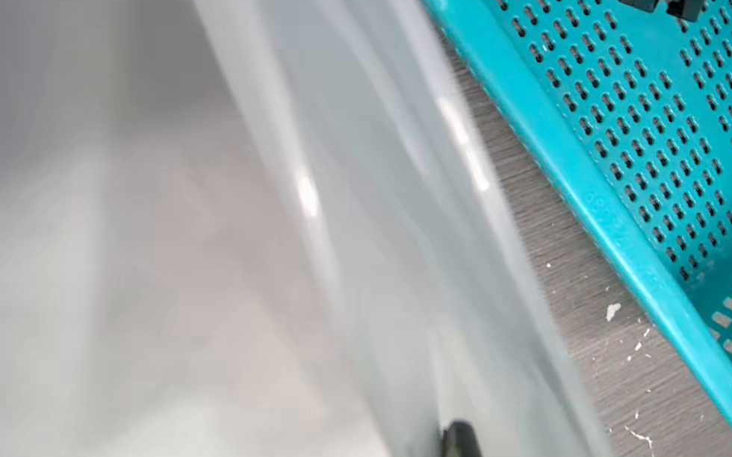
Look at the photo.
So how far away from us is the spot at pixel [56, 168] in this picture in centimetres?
19.2 centimetres.
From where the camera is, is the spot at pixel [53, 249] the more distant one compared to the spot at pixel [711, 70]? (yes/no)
No.
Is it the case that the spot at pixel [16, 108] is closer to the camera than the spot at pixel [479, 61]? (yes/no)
No.
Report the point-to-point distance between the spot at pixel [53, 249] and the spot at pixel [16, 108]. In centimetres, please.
4.8 centimetres.
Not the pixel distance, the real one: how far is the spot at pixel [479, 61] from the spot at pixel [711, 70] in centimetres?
21.0 centimetres.
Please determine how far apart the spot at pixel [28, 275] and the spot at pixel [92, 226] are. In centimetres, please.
2.6 centimetres.
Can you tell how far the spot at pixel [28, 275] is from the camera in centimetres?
19.7 centimetres.
